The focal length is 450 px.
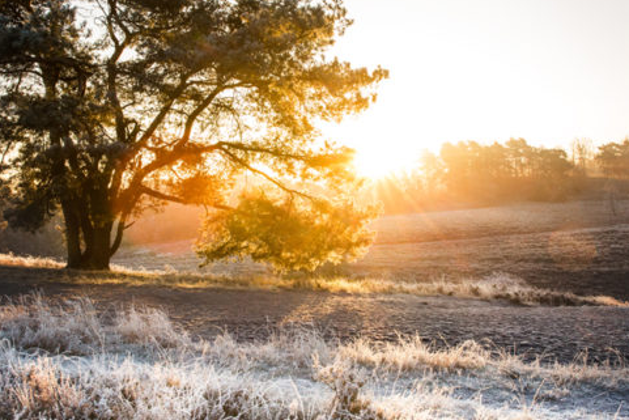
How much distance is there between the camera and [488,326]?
8659 mm

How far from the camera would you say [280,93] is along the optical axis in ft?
43.8

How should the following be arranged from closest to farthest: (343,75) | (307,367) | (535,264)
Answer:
1. (307,367)
2. (343,75)
3. (535,264)

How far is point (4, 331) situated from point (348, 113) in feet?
35.8

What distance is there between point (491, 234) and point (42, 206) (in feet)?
142

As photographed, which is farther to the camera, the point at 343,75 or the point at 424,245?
the point at 424,245

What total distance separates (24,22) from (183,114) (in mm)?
5404

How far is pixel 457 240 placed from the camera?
46.0 metres

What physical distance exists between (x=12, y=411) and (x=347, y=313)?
24.3 ft

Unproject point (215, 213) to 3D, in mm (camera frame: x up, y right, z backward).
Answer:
(-98, -3534, -16116)

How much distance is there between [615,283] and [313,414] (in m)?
30.3

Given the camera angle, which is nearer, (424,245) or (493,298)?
(493,298)

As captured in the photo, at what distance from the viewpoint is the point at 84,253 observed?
15.8m

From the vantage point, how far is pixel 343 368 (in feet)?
12.3

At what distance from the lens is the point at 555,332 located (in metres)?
8.20

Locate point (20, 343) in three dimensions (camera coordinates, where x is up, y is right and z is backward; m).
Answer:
(-1.50, -3.35, -5.29)

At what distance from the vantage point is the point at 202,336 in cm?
687

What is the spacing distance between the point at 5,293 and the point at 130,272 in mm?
6361

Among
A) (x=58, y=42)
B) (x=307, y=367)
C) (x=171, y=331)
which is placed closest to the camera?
(x=307, y=367)

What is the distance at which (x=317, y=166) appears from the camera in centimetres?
1430

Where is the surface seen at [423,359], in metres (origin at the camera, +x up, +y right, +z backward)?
(-1.75, 1.28, -5.56)

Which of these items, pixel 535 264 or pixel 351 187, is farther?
pixel 535 264

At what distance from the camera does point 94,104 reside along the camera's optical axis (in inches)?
473
